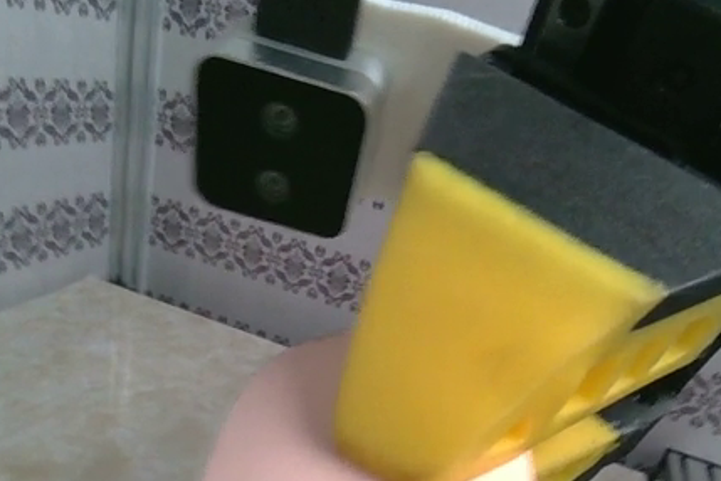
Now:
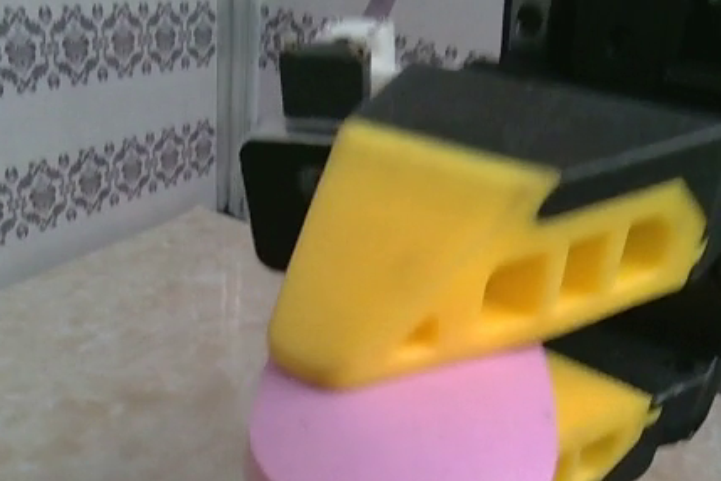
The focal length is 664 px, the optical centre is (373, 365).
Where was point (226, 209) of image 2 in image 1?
[118, 280]
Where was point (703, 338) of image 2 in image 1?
moved
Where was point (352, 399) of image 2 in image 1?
moved
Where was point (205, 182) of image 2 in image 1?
[98, 253]
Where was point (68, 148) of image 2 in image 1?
out of view
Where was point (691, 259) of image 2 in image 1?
moved
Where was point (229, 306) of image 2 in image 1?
[121, 376]
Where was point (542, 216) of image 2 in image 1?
moved
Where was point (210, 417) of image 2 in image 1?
out of view
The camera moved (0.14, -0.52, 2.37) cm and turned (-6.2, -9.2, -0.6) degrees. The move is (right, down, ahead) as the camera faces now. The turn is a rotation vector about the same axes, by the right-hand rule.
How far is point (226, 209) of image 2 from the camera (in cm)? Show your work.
In image 1: (118, 280)
Lens distortion: small
With the camera's turn undone = (118, 280) rotated by (6.2, 9.2, 0.6) degrees = (232, 209)
Disparity in x = 232 − 226 = 6 px, too small to triangulate
Depth by eye ≈ 90.2 cm
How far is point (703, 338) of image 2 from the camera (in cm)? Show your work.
In image 1: it moved, so can't triangulate
Depth by eye ≈ 13.4 cm
